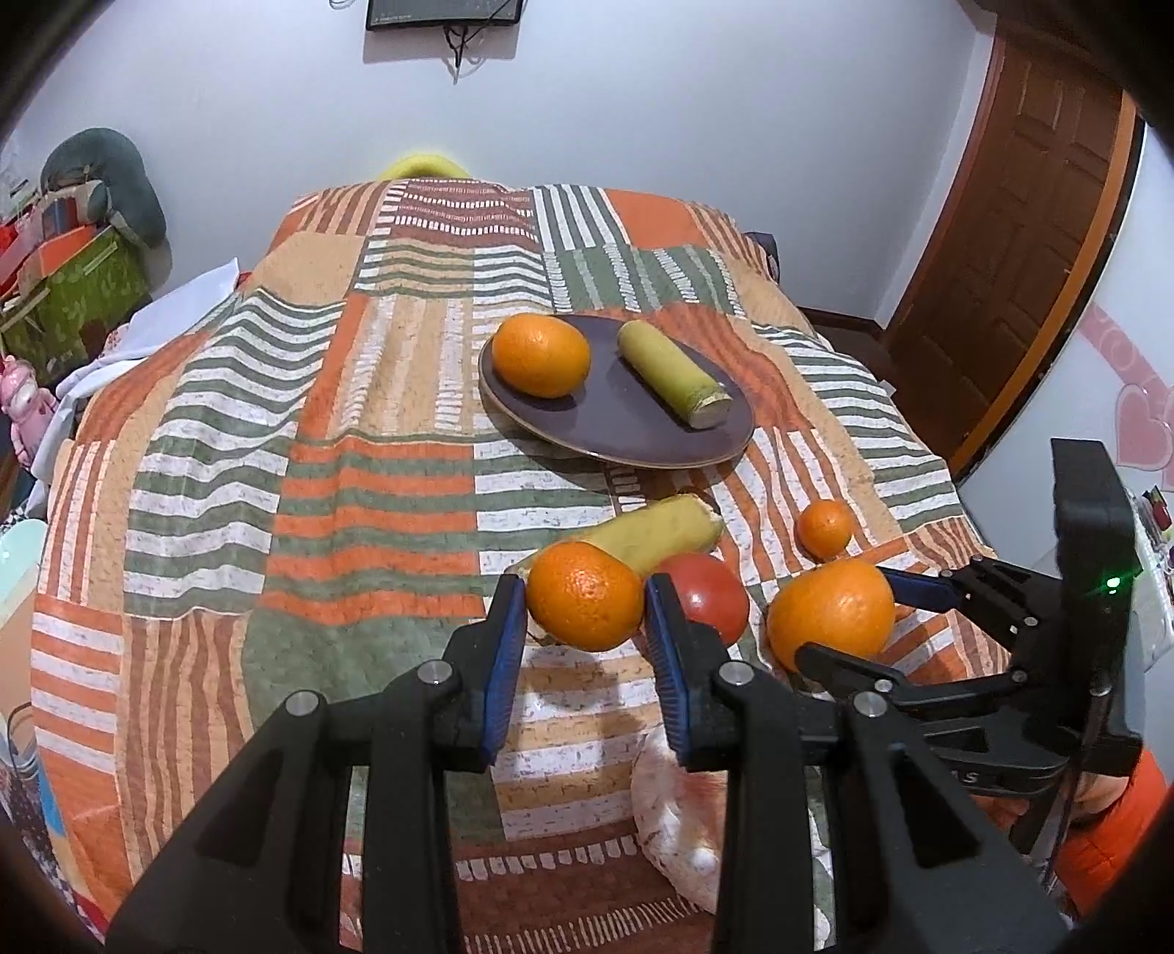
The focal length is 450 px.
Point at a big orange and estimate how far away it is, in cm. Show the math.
Position in the image: (585, 597)
Edge pixels: (532, 566), (635, 629)
Span in pixels = √((635 − 532)² + (629 − 566)²) = 121 px
Physical span ≈ 3.3 cm
Distance = focal length × physical span ÷ span in pixels = 450 × 3.3 ÷ 121 = 12.3 cm
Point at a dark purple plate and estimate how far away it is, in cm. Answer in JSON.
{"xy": [613, 419], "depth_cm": 29.5}
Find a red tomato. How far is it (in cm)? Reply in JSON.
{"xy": [711, 594], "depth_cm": 17.5}
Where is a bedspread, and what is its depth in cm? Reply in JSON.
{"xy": [287, 505], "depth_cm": 20.7}
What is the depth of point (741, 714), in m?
0.068
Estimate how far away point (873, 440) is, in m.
0.345
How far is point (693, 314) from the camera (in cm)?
41.2
